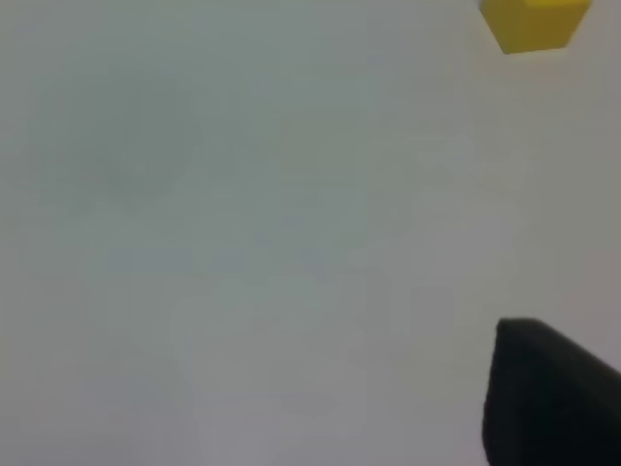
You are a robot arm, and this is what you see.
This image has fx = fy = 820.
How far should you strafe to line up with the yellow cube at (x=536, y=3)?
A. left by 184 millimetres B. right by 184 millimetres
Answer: B
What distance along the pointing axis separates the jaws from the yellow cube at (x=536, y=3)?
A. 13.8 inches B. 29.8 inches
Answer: A
